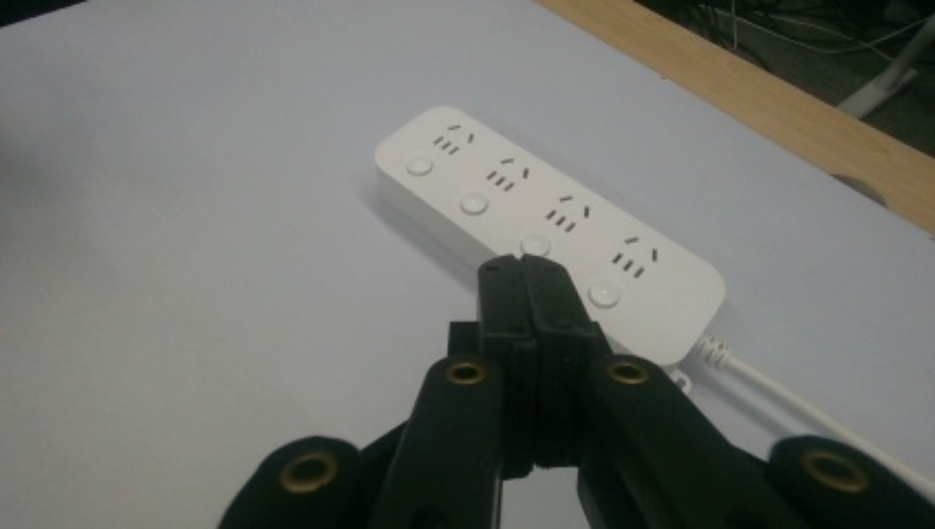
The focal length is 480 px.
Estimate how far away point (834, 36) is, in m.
1.586
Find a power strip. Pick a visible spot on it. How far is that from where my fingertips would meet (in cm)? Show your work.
Where the fingertips would meet: at (504, 292), depth ≈ 11.2 cm
Power strip: at (475, 190), depth ≈ 26.5 cm
Forward = object depth - fingertip depth = 26.5 - 11.2 = 15.3 cm
Right of the fingertips ≈ -0.4 cm
Down from the fingertips ≈ -4.7 cm
Distance = √(forward² + right² + down²) = √(15.3² + (-0.4)² + (-4.7)²) = 16.0 cm
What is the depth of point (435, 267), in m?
0.275
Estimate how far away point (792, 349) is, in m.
0.250
